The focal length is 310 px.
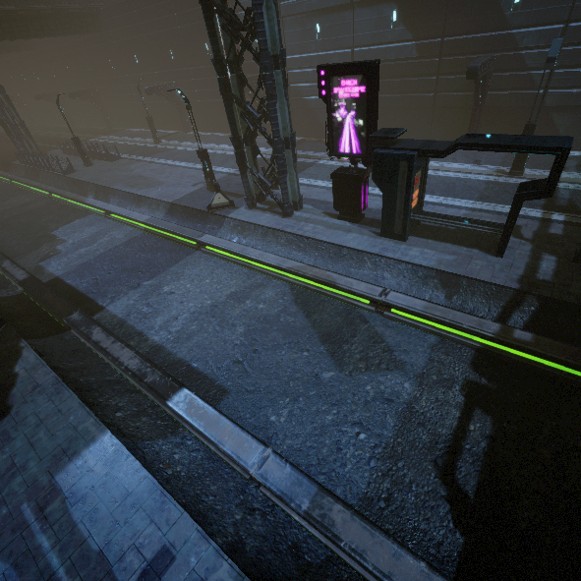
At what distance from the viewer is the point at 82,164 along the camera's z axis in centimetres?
3065

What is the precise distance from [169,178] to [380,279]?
61.3 feet

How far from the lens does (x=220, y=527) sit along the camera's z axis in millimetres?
6312

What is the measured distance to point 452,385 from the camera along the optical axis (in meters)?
8.68

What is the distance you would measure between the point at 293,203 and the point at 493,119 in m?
14.4

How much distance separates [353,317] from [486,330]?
4.13 meters

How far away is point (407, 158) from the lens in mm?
10828

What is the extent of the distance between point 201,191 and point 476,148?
16.0 metres

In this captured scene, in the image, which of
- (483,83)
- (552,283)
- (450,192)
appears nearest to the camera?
(552,283)

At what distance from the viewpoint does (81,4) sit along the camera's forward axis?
109 ft

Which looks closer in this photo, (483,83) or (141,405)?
(141,405)

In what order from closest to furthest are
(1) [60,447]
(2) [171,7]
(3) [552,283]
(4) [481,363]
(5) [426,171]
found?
(1) [60,447] < (4) [481,363] < (3) [552,283] < (5) [426,171] < (2) [171,7]

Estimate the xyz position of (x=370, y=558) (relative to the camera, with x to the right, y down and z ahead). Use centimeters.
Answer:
(142, 476, 554)

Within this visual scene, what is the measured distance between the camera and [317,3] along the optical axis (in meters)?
21.6

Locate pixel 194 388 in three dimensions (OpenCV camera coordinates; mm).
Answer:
(-2975, 3045, 9832)

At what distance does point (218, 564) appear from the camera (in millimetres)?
5514

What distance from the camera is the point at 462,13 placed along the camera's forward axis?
17587 mm

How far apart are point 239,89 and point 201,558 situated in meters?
16.4

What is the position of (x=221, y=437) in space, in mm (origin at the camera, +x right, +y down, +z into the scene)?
(-1664, 3582, 7689)

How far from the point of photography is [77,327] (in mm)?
11797

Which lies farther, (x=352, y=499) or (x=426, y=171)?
(x=426, y=171)

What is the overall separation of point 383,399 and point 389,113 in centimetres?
2190
